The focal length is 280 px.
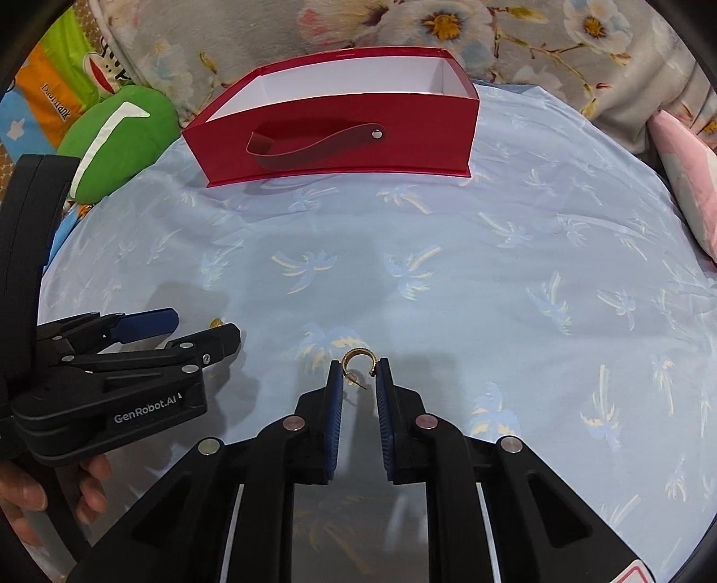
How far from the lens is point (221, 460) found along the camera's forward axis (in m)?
0.061

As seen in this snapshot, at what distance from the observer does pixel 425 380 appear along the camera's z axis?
5.74 inches

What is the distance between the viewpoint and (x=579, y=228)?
20.9 centimetres

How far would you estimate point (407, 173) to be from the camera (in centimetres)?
26.9

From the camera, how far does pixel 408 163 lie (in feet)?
0.868

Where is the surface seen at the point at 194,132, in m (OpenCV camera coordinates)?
(-0.189, -0.193, 0.233)

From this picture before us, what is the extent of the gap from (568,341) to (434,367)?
9.8 centimetres

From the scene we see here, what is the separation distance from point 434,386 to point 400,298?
0.061 m

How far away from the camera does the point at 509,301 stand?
0.169 meters

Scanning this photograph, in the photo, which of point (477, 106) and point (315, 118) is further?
point (315, 118)

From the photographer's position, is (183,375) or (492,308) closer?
(183,375)

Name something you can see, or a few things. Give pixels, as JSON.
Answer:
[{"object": "thin gold hoop earring", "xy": [356, 359]}]

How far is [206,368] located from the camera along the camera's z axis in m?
0.159

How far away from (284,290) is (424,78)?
42.3 cm

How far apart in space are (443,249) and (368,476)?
162 mm

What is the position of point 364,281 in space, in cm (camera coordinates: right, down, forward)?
(0.3, -1.4, 18.9)

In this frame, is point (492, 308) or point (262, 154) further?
point (262, 154)

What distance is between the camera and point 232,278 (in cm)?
20.3
